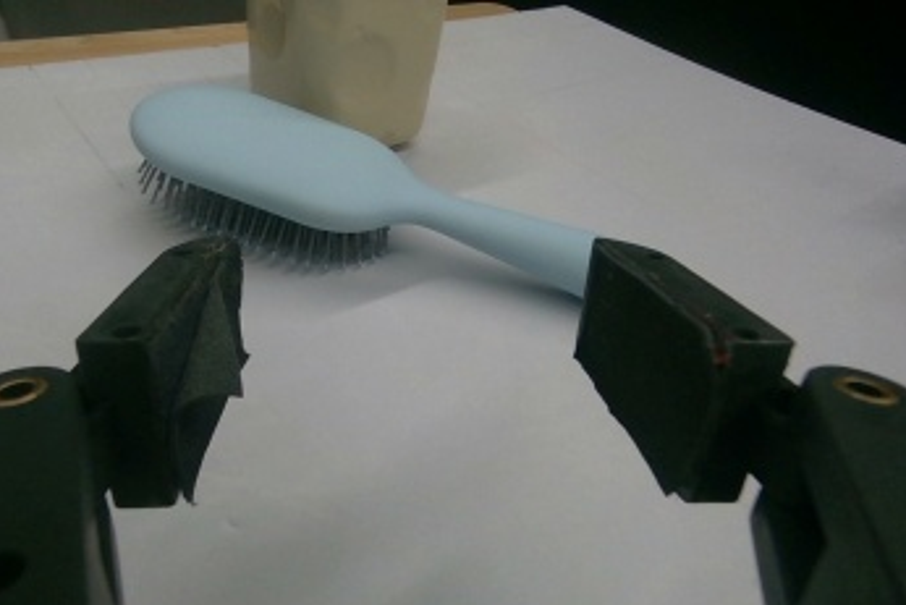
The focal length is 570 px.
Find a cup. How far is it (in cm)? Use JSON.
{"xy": [341, 53], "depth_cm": 25.9}
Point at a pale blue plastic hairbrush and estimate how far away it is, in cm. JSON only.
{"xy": [284, 163], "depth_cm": 22.1}
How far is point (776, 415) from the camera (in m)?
0.074
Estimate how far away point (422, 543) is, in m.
0.158
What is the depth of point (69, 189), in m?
0.258
